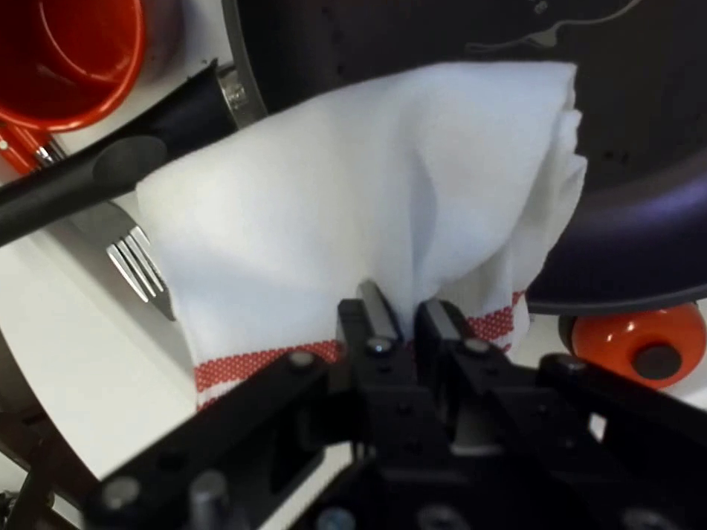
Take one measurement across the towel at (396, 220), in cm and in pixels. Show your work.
Actual span: about 13.6 cm
Edges: (158, 266), (582, 186)
Apparent span = sqrt((582 - 158)^2 + (266 - 186)^2) = 431 px
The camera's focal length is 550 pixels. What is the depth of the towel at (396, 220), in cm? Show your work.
Distance from the camera = focal length * actual span / apparent span = 550 * 13.6 / 431 = 17.4 cm
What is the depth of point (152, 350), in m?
0.348
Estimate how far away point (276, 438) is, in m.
0.104
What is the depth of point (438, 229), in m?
0.156
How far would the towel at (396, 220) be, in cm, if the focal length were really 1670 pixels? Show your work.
Distance from the camera = focal length * actual span / apparent span = 1670 * 13.6 / 431 = 52.7 cm
